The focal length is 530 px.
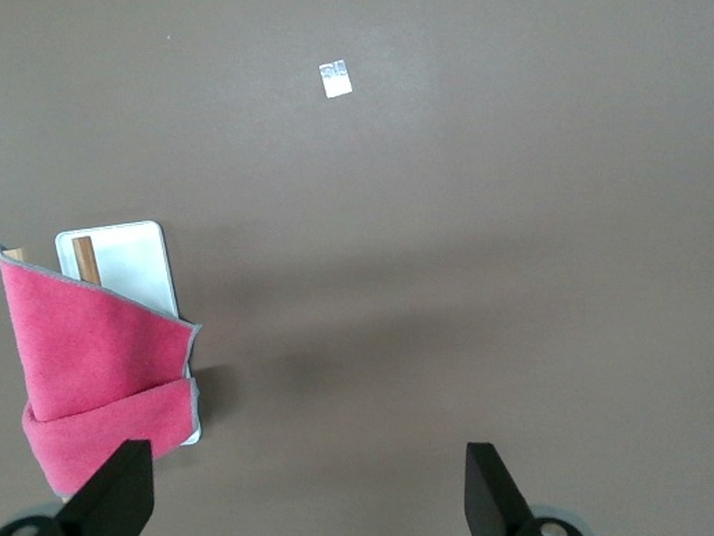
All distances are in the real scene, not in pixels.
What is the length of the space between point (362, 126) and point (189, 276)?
0.731 feet

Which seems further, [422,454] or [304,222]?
[422,454]

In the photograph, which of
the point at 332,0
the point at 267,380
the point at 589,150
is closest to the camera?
the point at 332,0

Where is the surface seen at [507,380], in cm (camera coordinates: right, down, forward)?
(15.4, 11.5, 55.1)

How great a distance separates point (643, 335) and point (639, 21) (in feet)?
0.990

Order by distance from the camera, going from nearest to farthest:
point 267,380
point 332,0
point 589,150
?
point 332,0 → point 589,150 → point 267,380

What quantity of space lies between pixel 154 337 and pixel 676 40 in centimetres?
54.9

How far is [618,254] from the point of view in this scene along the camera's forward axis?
1.722 feet

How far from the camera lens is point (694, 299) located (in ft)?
1.759

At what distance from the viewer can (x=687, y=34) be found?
19.00 inches

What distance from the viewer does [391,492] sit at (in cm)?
57.7

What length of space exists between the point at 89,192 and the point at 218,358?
206mm

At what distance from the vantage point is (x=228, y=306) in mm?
530

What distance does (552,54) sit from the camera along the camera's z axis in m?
0.484

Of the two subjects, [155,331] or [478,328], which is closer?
[155,331]

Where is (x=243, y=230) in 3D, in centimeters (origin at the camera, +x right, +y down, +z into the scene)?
(-11.1, -3.6, 51.4)

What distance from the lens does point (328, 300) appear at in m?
0.530

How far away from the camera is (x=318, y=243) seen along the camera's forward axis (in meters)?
0.518

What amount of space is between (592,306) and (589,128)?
17.5 cm

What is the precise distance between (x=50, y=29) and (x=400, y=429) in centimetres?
51.6

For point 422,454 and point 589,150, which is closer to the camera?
point 589,150

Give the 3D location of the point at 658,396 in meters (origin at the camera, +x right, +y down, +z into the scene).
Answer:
(0.312, 0.133, 0.558)

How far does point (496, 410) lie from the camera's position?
55.8 cm
